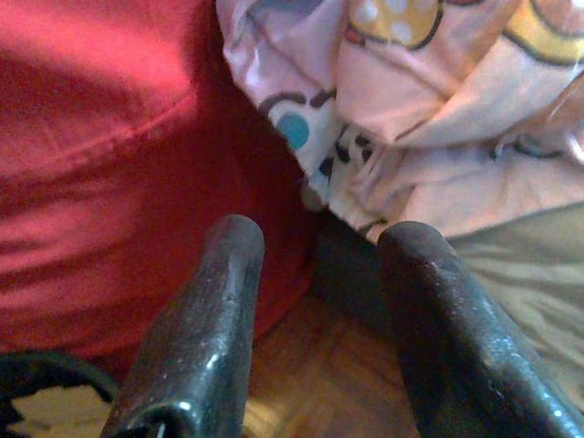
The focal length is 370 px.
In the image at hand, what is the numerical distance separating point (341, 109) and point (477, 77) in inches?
3.06

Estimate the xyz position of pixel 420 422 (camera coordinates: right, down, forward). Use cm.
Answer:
(2.7, 4.2, 7.5)

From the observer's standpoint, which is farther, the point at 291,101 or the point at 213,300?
the point at 291,101

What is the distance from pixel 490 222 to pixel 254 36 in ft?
0.674

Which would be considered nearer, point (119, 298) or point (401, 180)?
point (401, 180)

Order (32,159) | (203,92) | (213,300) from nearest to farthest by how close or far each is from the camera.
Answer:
(213,300)
(32,159)
(203,92)

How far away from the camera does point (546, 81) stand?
0.176 metres

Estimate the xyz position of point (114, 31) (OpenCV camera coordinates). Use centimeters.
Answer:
(-8.9, -9.6, 18.3)

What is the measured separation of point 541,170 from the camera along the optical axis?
0.224m

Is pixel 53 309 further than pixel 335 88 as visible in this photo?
Yes

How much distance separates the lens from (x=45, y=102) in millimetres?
173

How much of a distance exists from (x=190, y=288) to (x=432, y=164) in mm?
192

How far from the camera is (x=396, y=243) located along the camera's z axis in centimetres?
9.4

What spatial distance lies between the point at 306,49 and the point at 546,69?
14.0 centimetres

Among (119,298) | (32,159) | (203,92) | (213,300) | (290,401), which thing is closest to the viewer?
(213,300)

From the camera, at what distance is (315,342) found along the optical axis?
1.878ft

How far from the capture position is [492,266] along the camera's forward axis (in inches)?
11.06

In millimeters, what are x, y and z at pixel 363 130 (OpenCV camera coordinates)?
(44, -54, 219)

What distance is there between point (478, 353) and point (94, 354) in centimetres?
36.5

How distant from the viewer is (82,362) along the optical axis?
0.994 feet

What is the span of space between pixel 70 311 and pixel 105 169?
0.132 metres

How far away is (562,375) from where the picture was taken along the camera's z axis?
1.026 ft

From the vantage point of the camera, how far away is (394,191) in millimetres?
246
